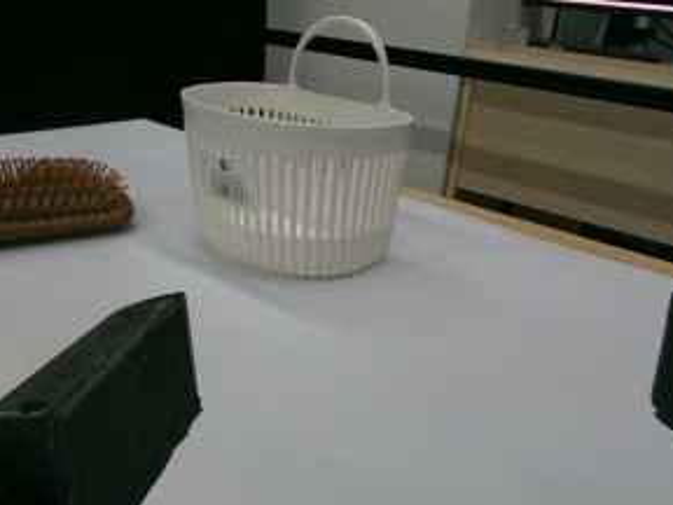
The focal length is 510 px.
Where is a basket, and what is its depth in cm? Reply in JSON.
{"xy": [295, 150], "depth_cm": 29.1}
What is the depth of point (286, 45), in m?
1.381
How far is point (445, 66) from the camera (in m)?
1.162
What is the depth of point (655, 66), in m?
1.248
